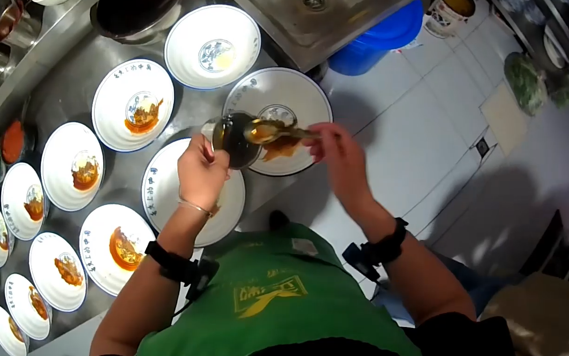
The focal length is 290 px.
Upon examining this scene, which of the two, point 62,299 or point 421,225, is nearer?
point 62,299

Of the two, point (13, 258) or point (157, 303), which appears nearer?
point (157, 303)

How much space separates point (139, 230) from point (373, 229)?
24.30 inches

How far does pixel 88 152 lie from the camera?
68.3 cm

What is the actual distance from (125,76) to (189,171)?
464 mm

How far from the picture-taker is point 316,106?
2.448 ft

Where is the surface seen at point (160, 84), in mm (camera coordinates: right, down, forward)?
(-333, -254, 700)

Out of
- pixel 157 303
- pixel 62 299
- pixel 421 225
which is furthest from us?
pixel 421 225

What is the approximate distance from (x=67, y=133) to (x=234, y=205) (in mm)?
545

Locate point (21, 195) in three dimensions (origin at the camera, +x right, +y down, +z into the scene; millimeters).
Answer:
(-875, 79, 668)

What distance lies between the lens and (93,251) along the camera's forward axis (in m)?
0.641

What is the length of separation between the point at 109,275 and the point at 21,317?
1.615ft

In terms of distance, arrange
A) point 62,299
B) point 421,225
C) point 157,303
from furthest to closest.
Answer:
point 421,225, point 62,299, point 157,303

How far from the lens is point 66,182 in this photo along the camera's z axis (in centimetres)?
66.4

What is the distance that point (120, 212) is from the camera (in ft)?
2.451

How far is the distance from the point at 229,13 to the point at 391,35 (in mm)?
703

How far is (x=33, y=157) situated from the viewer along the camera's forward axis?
64.6cm

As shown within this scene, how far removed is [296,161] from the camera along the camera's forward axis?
0.666 metres

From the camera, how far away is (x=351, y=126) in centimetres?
149.8

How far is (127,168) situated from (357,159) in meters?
0.628

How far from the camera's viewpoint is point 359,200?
402 mm

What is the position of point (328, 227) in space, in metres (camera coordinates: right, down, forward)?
(0.222, 0.245, 1.422)
